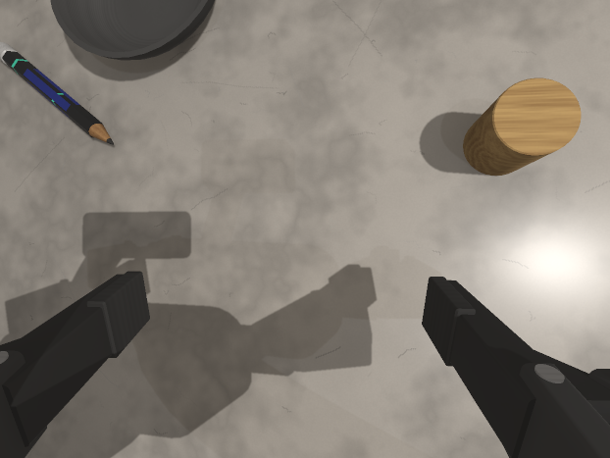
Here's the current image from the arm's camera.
Input: Camera-to-pencil at (51, 92) range?
Output: Maybe 17.4 centimetres.
Input: So how far away from us is the surface at (294, 401) in this picture?
Output: It's about 15.0 centimetres away.
Input: How far does the cylinder at (522, 127) lie from the point of view of this shot?
Output: That's 11.1 centimetres.
Input: How far into the scene is the surface at (410, 318), counting from the camera?
Output: It's about 14.3 centimetres away.
Input: Can you tell me whether the surface at (29, 129) or the surface at (399, 263) is closer to the camera?
Output: The surface at (399, 263) is closer.
